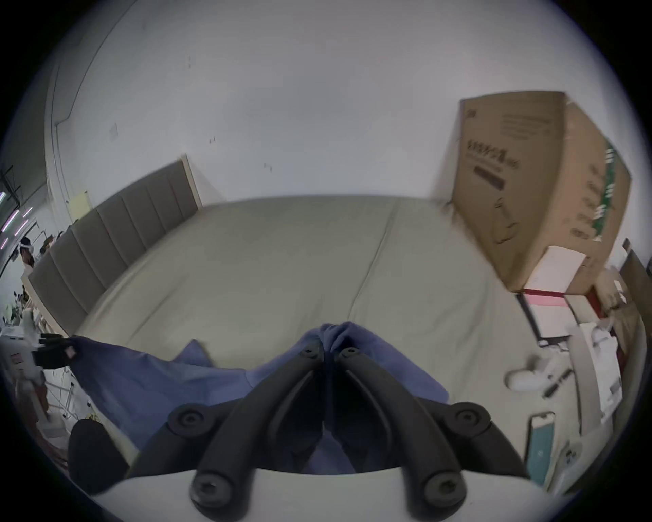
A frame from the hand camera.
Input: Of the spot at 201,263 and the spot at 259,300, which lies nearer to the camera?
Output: The spot at 259,300.
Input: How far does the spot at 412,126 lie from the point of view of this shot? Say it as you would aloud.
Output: Sixty-three centimetres.
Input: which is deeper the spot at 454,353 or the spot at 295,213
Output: The spot at 295,213.
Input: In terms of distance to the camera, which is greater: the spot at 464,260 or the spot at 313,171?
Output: The spot at 313,171.
